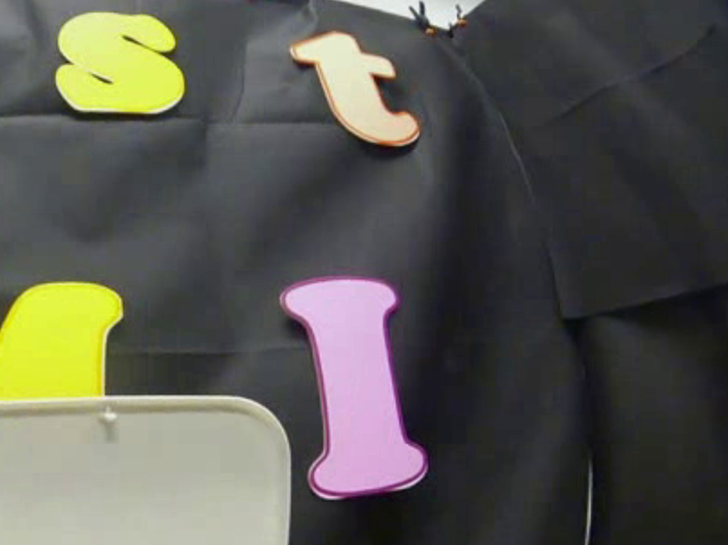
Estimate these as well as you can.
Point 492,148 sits 97.1 cm from the camera.
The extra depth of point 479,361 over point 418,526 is 12.1 cm.
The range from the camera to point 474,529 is 70.7 cm.
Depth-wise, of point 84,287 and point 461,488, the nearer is point 84,287.
